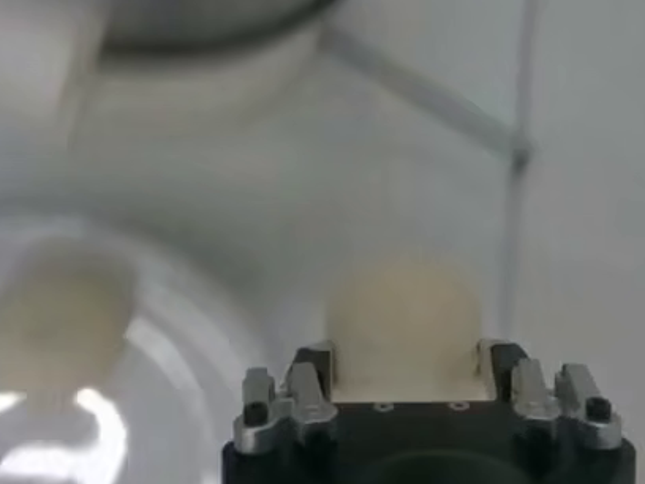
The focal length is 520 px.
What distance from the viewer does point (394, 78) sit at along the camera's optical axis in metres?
0.429

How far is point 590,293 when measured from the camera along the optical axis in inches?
18.05

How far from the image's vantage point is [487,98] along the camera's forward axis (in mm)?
449

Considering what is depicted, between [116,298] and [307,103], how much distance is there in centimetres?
19.6

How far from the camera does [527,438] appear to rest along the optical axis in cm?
14.2

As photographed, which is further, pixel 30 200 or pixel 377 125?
pixel 377 125

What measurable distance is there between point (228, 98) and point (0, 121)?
14.5 cm

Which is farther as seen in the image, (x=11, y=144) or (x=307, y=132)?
(x=307, y=132)

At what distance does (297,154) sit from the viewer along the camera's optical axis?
404mm

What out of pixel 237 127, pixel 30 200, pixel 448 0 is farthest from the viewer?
pixel 448 0

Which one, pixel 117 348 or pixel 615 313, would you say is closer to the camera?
pixel 117 348

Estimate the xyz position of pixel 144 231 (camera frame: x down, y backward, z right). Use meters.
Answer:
(-0.007, -0.373, -0.120)

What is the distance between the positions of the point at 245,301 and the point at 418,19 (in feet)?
0.906

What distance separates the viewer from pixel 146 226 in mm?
374

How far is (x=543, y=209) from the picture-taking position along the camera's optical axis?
451mm

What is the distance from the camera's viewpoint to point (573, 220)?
1.508 feet

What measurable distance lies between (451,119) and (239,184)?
0.617 ft

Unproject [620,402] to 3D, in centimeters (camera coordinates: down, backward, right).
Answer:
(15.0, -45.7, 27.8)

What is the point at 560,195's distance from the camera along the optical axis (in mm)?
458

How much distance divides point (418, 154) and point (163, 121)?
197 millimetres

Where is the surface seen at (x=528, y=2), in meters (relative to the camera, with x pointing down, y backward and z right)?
(-0.226, -0.467, 0.195)

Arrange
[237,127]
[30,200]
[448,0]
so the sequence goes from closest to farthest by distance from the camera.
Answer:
[30,200] < [237,127] < [448,0]

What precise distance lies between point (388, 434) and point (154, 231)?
268 mm
